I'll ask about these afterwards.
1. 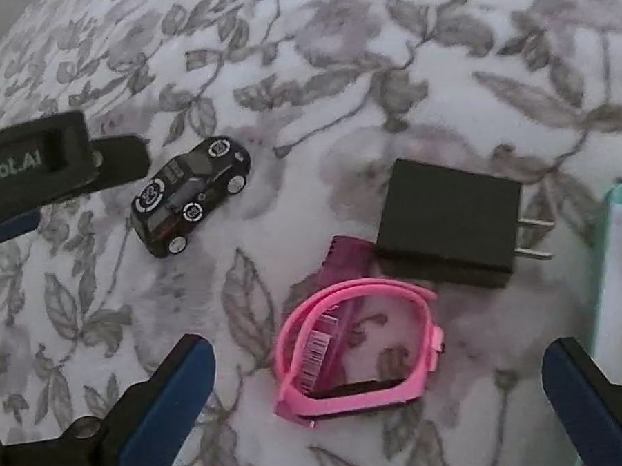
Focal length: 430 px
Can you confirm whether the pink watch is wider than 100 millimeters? nope
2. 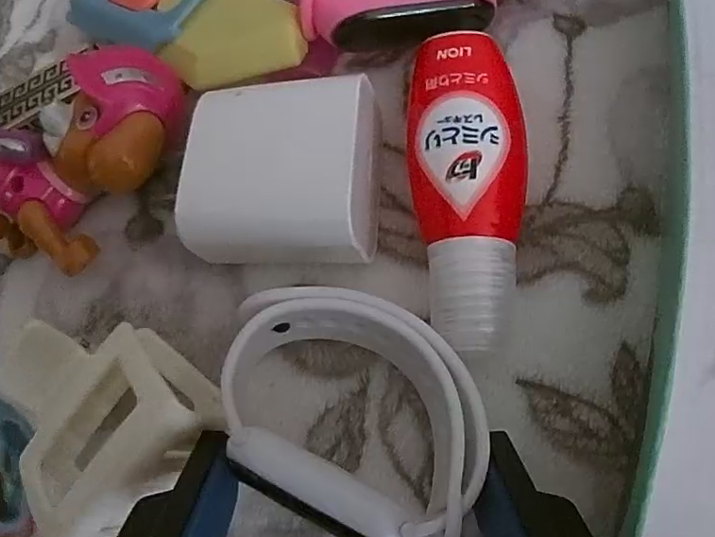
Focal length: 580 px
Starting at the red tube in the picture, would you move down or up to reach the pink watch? up
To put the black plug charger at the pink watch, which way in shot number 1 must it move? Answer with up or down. down
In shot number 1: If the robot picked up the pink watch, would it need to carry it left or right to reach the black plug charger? right
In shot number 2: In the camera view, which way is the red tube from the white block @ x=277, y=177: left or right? right
